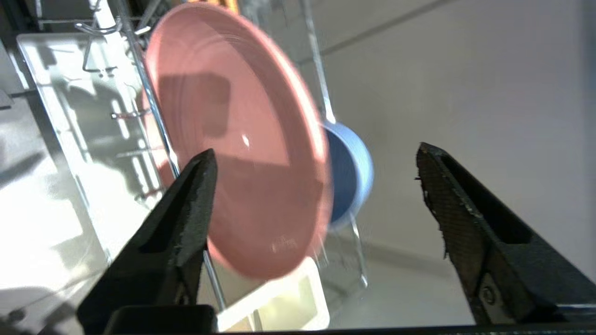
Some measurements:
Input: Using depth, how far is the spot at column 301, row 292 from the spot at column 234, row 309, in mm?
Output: approx. 86 mm
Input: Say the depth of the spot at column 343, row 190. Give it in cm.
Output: approx. 33.0 cm
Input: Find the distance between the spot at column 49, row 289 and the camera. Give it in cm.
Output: approx. 58.1 cm
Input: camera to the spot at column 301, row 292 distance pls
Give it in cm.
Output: approx. 33.7 cm
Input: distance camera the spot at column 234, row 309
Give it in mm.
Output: approx. 278 mm
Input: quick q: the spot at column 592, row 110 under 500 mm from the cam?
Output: yes
